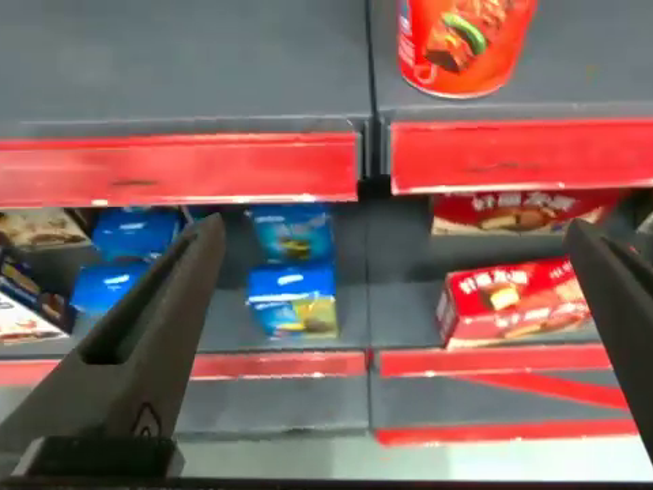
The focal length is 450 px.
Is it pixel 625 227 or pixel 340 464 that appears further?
pixel 340 464

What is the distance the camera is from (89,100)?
265 mm

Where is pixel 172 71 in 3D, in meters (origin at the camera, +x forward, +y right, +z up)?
(0.272, -0.091, 0.103)

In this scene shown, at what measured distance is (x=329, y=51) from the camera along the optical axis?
271 millimetres

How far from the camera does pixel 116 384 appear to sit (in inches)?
2.98

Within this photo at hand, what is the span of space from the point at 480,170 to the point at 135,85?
20.7cm

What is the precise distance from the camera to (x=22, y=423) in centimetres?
7.0

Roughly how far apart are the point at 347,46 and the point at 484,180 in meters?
0.117

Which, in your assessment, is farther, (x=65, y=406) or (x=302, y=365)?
(x=302, y=365)

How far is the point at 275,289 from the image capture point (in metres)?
0.512

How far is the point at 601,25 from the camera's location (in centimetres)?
26.3

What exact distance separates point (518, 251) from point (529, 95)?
17.78 inches

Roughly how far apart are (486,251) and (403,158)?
0.449 meters

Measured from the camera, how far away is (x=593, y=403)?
0.884m

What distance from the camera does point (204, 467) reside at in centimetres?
109.0

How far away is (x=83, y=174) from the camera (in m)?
0.264

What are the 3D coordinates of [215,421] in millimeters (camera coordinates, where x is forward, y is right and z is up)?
(992, -238, -384)

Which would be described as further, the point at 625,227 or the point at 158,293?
the point at 625,227

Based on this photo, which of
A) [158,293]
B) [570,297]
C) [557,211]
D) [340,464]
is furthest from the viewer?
[340,464]

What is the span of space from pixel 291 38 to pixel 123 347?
244mm

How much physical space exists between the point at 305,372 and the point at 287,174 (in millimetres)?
428

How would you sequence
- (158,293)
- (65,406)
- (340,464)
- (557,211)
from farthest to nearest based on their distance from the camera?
(340,464)
(557,211)
(158,293)
(65,406)

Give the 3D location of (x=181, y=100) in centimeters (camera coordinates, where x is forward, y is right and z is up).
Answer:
(25.9, -8.1, 8.2)
